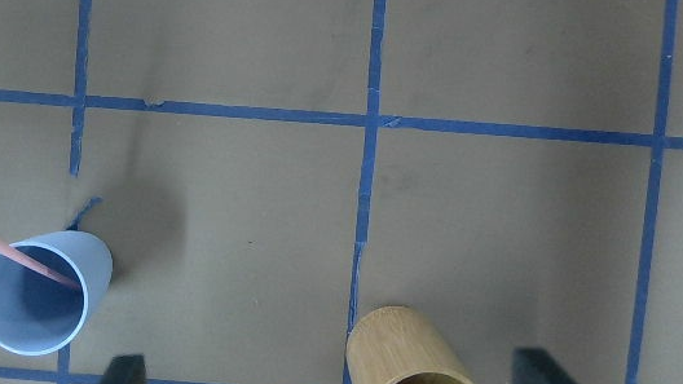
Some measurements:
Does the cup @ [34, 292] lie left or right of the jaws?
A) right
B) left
B
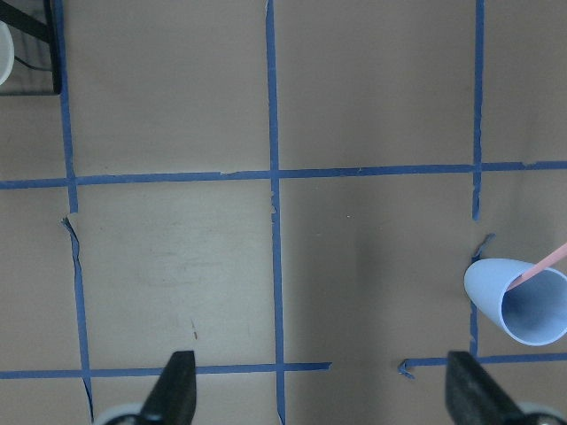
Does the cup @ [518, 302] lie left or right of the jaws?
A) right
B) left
A
